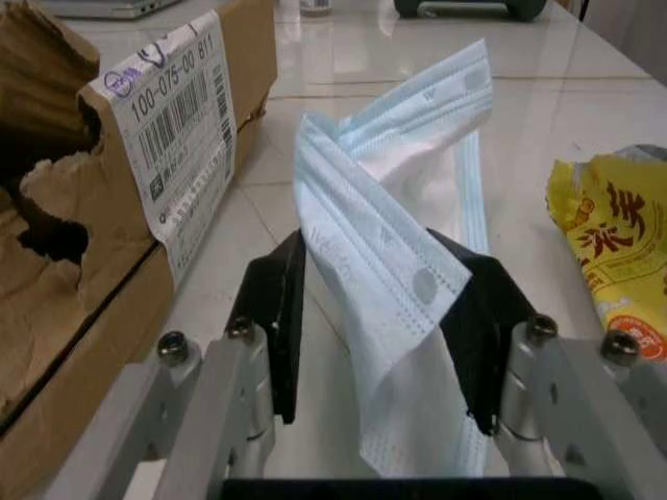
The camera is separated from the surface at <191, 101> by 6.0 inches.
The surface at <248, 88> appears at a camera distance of 8.2 inches.
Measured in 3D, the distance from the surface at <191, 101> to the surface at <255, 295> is 3.6 inches.
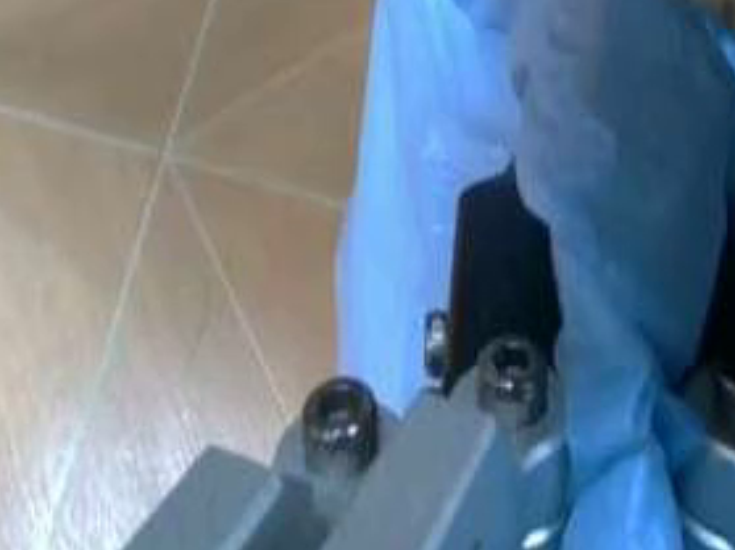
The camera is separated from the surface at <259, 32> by 20.3 inches.
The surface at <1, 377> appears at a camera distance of 18.0 inches.
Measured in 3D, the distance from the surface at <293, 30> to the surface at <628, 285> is 17.4 inches.
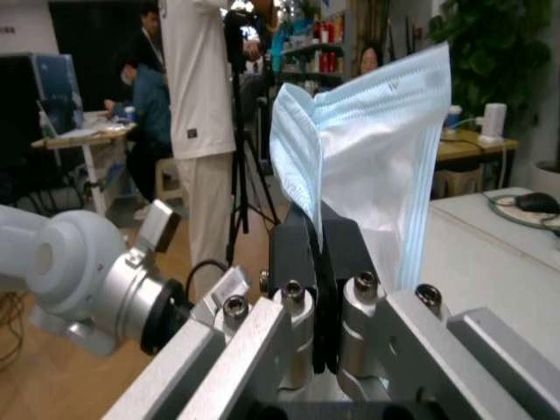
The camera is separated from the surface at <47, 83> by 134.4 inches.
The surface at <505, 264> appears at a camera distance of 24.8 inches.
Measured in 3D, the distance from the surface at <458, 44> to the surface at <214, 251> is 96.7 inches.
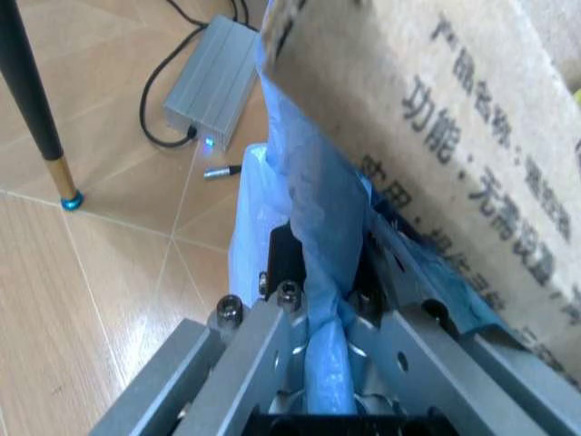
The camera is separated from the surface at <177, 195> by 22.1 inches.
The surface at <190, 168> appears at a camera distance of 23.1 inches.
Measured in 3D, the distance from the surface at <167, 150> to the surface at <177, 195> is 3.3 inches.
